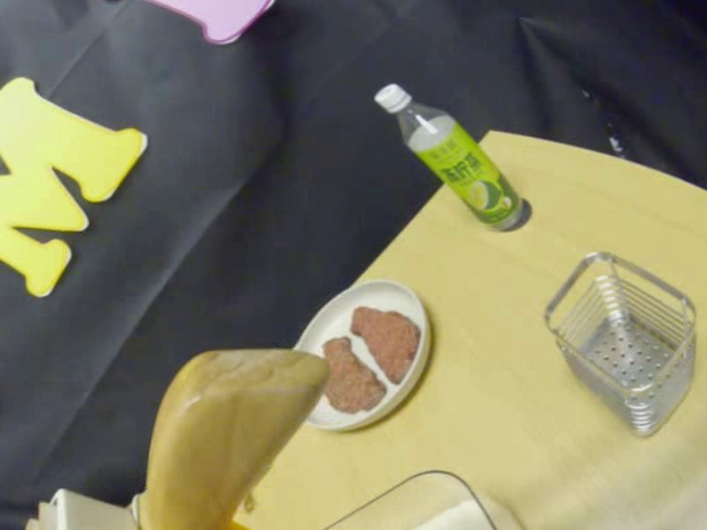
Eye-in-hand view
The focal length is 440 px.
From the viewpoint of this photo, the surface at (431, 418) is 0.400 metres away.
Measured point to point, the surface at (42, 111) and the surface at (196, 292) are 0.448 metres apart.
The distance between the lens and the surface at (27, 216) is 0.555 metres.
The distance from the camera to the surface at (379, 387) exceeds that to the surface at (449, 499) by 0.154 metres.
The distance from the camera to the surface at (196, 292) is 0.680 metres.
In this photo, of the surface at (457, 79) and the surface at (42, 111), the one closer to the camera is the surface at (42, 111).
